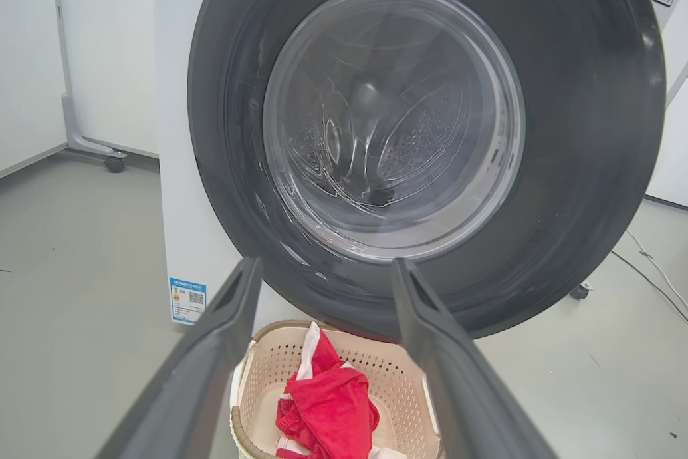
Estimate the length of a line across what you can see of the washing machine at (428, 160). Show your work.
Real size ≈ 50.4 cm
Opposite edges: (160, 160), (655, 160)
Size in pixels = 655 − 160 = 495 px
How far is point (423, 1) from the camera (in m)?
0.34
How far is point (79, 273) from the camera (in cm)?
65.2
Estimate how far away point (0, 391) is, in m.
0.44
